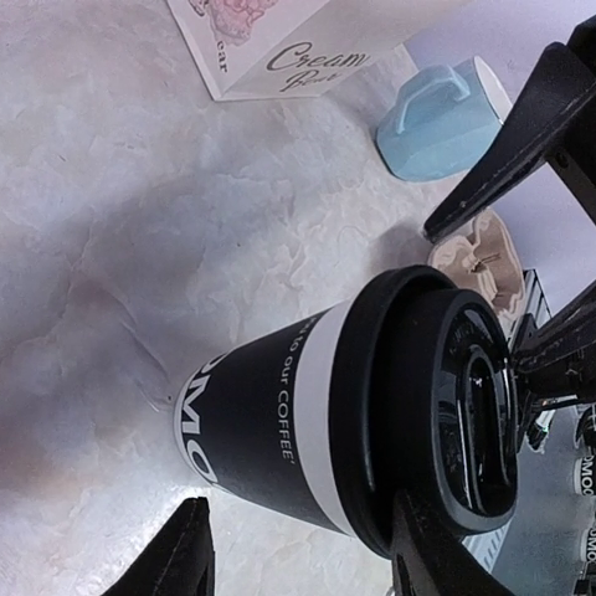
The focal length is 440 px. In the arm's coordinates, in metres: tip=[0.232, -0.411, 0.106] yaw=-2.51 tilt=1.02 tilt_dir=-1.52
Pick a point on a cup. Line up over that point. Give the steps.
Cup: pixel (445, 121)
Spot straight below the gripper: (139, 482)
Error right in the image ≈ 0.174 m
Error up in the image ≈ 0.239 m
Image right, in the arm's axes = (cos(yaw), sin(yaw)) = (cos(-2.51), sin(-2.51)) = (-0.807, -0.590)
Image up, in the arm's axes = (-sin(yaw), cos(yaw)) = (0.590, -0.807)
Move = error right × image right + error up × image up = 0.174 × (-0.807, -0.590) + 0.239 × (0.590, -0.807) = (0.001, -0.296) m
New position = tip + move = (0.232, -0.411) + (0.001, -0.296) = (0.233, -0.707) m
Distance to move = √(0.001² + (-0.296)²) = 0.296 m
Lined up already (within 0.02 m)? 0.296 ≥ 0.02, so no
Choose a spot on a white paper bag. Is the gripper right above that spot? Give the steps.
White paper bag: pixel (257, 49)
Spot straight below the gripper: (139, 482)
Error right in the image ≈ 0.019 m
Error up in the image ≈ 0.216 m
Image right, in the arm's axes = (cos(yaw), sin(yaw)) = (cos(-2.51), sin(-2.51)) = (-0.807, -0.590)
Image up, in the arm's axes = (-sin(yaw), cos(yaw)) = (0.590, -0.807)
Move = error right × image right + error up × image up = 0.019 × (-0.807, -0.590) + 0.216 × (0.590, -0.807) = (0.112, -0.186) m
New position = tip + move = (0.232, -0.411) + (0.112, -0.186) = (0.344, -0.597) m
Distance to move = √(0.112² + (-0.186)²) = 0.217 m
Lined up (within 0.02 m)? 0.217 ≥ 0.02, so no
